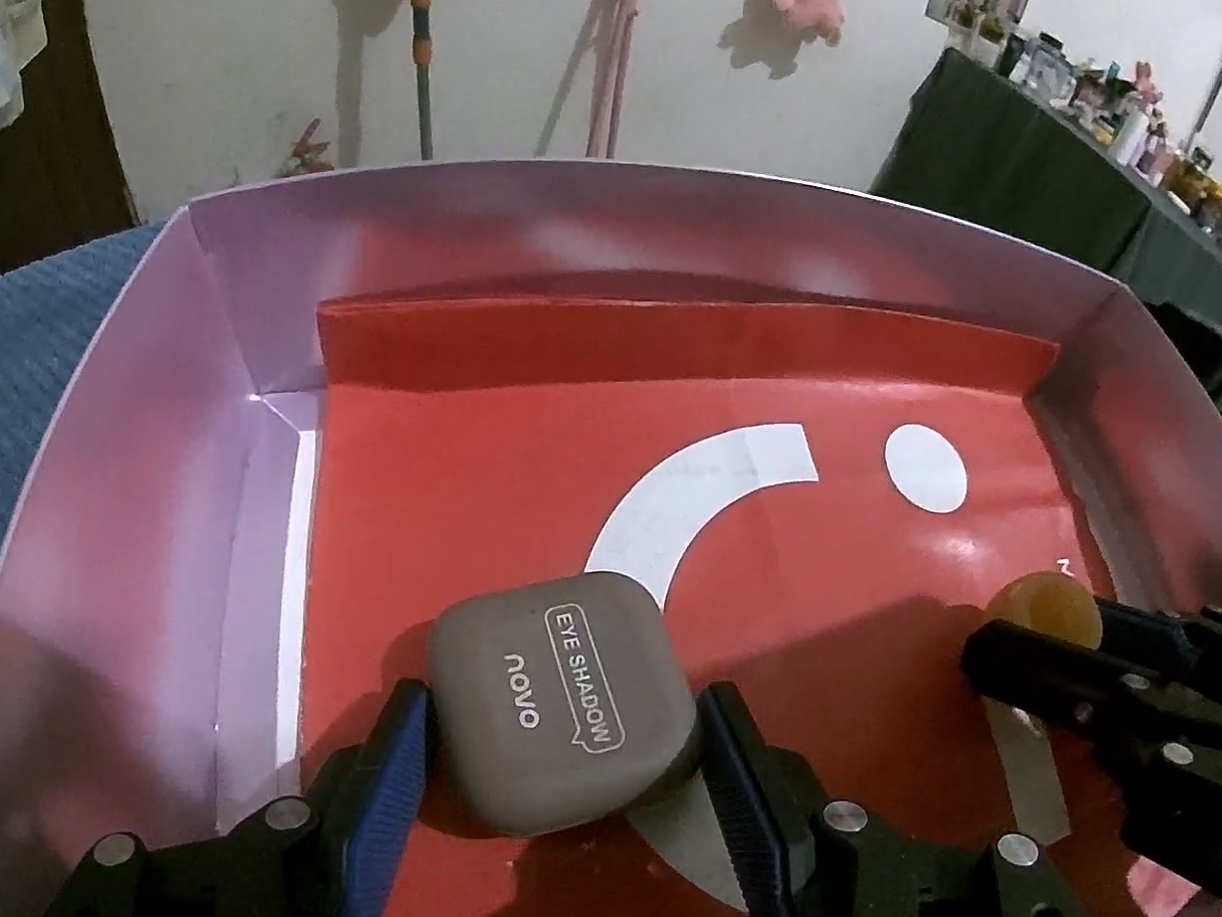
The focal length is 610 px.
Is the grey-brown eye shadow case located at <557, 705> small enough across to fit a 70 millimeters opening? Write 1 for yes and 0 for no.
1
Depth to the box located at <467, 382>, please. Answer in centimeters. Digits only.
16.5
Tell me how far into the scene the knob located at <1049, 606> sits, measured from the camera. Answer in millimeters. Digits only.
124
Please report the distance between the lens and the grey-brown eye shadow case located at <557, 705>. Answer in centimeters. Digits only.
10.7
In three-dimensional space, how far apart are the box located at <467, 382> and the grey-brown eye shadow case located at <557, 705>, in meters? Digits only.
0.097
